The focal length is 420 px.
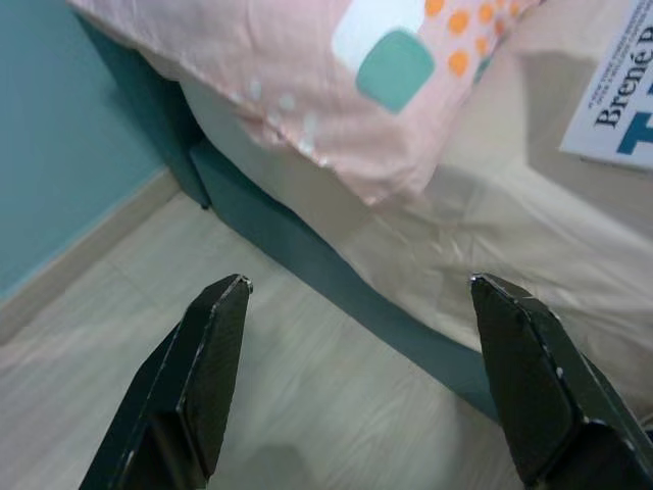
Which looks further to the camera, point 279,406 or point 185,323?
point 279,406

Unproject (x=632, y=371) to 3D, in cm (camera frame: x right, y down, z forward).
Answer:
(23.0, 9.6, 32.1)

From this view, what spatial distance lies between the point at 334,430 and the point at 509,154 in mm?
489

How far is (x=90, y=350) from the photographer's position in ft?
2.29

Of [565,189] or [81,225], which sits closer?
[565,189]

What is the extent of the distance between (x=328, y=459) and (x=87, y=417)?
376mm

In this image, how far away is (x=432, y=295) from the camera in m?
0.42

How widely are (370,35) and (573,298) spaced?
23.5 centimetres

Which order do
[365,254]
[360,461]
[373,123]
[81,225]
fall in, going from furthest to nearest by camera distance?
1. [81,225]
2. [360,461]
3. [365,254]
4. [373,123]

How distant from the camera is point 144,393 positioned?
0.07 m

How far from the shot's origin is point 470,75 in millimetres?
279

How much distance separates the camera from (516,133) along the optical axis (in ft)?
1.02

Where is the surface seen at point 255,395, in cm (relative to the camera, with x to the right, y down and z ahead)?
(-12.0, 23.6, 65.8)

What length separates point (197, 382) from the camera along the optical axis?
0.07 m

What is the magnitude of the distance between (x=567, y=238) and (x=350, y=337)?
0.47 m

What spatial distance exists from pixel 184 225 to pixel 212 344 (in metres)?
0.79

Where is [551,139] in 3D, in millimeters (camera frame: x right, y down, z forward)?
(159, -77, 303)

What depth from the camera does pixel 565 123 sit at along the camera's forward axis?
304 mm

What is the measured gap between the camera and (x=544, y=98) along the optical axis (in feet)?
1.03

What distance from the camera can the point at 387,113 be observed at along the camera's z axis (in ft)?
0.88

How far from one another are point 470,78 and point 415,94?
45 mm

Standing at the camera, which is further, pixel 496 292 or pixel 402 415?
pixel 402 415

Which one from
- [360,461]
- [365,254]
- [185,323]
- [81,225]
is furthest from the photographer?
[81,225]
